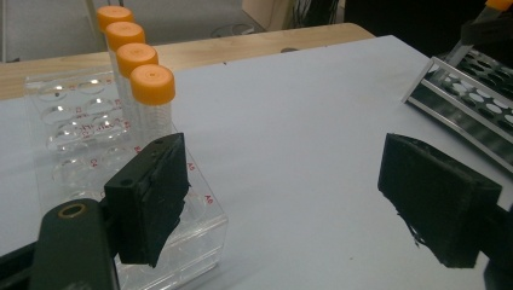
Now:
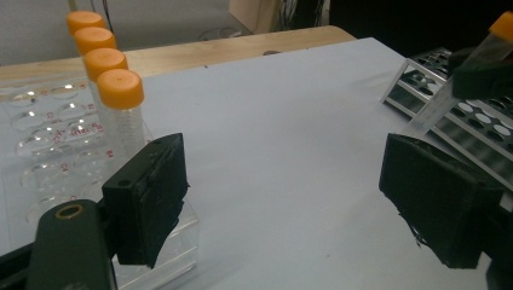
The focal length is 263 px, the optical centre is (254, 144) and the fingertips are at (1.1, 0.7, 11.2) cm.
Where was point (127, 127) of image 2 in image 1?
[155, 123]
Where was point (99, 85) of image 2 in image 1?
[132, 80]
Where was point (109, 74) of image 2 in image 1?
[142, 69]
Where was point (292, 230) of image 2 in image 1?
[313, 230]
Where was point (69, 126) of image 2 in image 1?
[94, 121]
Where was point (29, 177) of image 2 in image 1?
[60, 171]
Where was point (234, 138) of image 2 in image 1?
[253, 136]
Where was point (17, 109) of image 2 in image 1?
[46, 103]
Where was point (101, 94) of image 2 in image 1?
[133, 90]
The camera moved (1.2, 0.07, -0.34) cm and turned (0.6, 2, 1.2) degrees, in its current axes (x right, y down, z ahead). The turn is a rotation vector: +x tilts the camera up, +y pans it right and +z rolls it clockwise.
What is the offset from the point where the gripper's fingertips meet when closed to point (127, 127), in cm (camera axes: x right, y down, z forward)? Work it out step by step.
In image 1: (155, 123)
Lens distortion: small
Without the rotation = (155, 123) rotated by (-0.6, -2, -1.2) degrees = (144, 128)
Disparity in x = 144 − 127 = 17 px
Pixels from centre = 144 − 254 = -110 px
Depth = (focal length × move right − pixels from centre × move ahead) / disparity = (263 × 1.2 − (-110) × (-0.34)) / 17 = (315.6 − 37.4) / 17 = 278.2 / 17 = 16.4 cm
Right of the camera = (x − centre x) × depth / focal length = (127 − 254) × 16.4 / 263 = -7.9 cm
Down from the camera = (y − centre y) × depth / focal length = (127 − 144) × 16.4 / 263 = -1.1 cm
From the fingertips = (right, down, depth) − fingertips = (-7.9, -1.1, 16.4) − (1.1, 0.7, 11.2) = (-9.0, -1.8, 5.2) cm
Between the fingers? no
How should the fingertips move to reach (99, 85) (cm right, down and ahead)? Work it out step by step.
In image 1: (132, 80)
Lens distortion: small
Without the rotation = (132, 80) rotated by (-0.6, -2, -1.2) degrees = (120, 85)
Disparity in x = 120 − 99 = 21 px
Pixels from centre = 120 − 254 = -134 px
Depth = (focal length × move right − pixels from centre × move ahead) / disparity = (263 × 1.2 − (-134) × (-0.34)) / 21 = (315.6 − 45.56) / 21 = 270.04 / 21 = 12.9 cm
Right of the camera = (x − centre x) × depth / focal length = (99 − 254) × 12.9 / 263 = -7.6 cm
Down from the camera = (y − centre y) × depth / focal length = (85 − 144) × 12.9 / 263 = -2.9 cm
From the fingertips = (right, down, depth) − fingertips = (-7.6, -2.9, 12.9) − (1.1, 0.7, 11.2) = (-8.7, -3.6, 1.7) cm
Between the fingers? no
